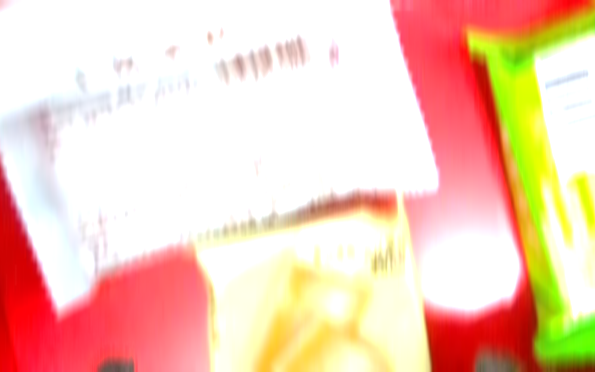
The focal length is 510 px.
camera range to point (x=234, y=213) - 114 mm
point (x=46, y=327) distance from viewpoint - 136 mm
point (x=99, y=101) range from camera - 107 mm
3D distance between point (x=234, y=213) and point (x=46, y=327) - 60 mm
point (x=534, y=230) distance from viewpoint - 121 mm
